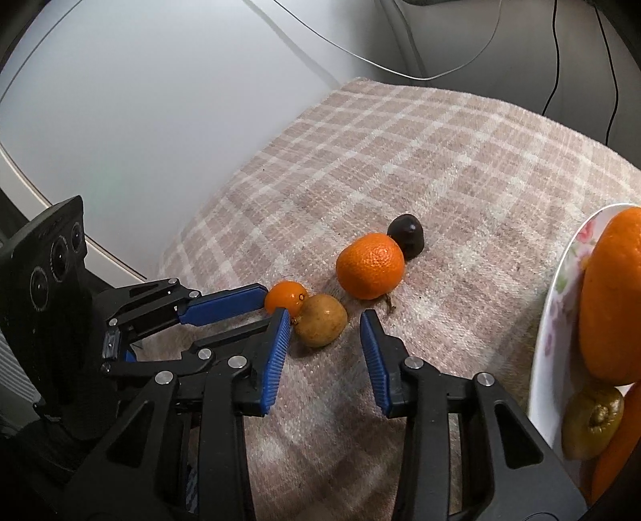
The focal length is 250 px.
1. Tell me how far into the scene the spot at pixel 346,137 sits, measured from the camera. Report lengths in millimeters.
Approx. 242 millimeters.
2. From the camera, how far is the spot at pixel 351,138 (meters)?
Approx. 0.237 meters.
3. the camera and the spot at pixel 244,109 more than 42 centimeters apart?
No.
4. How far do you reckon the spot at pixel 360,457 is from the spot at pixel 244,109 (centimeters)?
Approx. 37.5 centimeters.
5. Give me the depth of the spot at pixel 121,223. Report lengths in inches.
Approx. 10.1 inches.
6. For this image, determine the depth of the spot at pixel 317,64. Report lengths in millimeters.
Approx. 298 millimeters.
